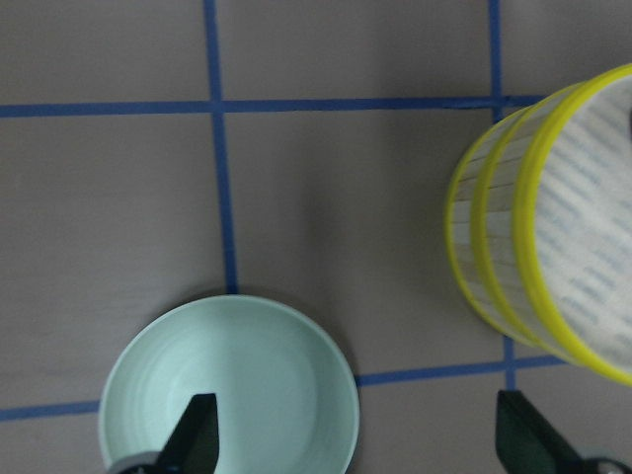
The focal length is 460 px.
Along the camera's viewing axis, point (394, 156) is 394mm out.
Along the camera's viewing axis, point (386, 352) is 397mm out.
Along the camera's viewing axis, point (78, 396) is 364mm out.
